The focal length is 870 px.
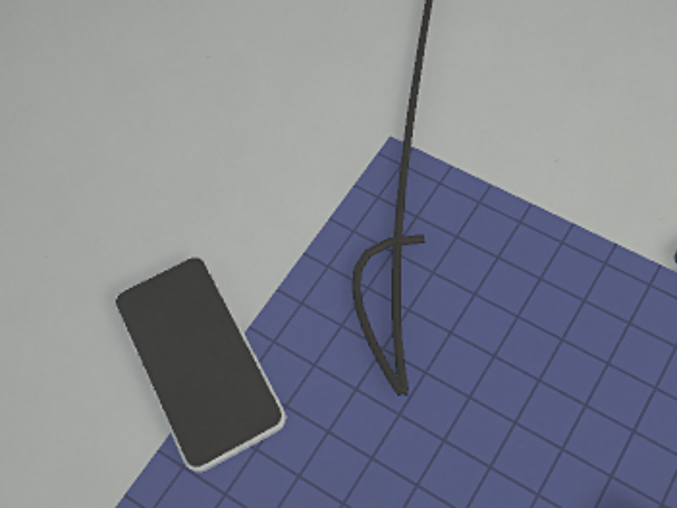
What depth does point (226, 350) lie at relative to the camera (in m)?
0.623

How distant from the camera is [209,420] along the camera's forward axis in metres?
0.599

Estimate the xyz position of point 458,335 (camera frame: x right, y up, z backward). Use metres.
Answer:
(0.087, -0.058, -0.618)

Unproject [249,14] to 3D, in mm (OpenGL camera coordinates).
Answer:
(-79, 215, -788)

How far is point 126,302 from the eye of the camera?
650 mm

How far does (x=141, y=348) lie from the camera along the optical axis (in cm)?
63.0

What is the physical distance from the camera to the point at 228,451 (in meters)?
0.587

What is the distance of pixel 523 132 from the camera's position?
69.7 centimetres

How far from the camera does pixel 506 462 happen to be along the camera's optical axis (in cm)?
57.1

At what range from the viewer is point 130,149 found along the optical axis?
72.8 cm

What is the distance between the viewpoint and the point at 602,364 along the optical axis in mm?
596
